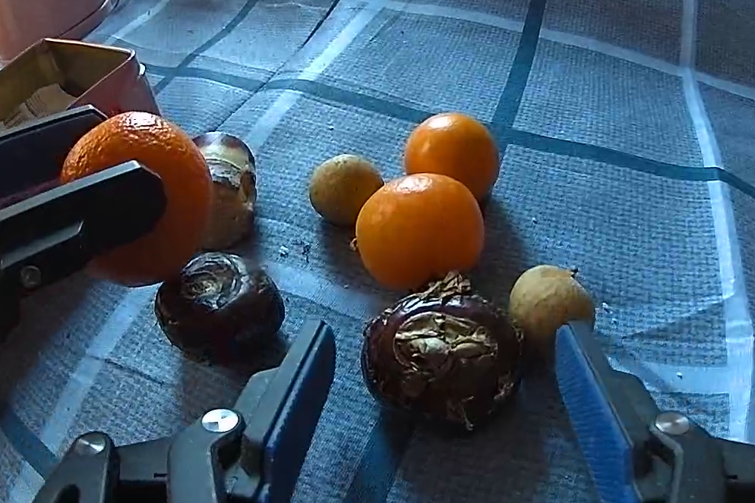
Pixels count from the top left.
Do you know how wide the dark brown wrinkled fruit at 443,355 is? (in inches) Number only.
1.6
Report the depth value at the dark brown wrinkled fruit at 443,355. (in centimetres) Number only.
10.8
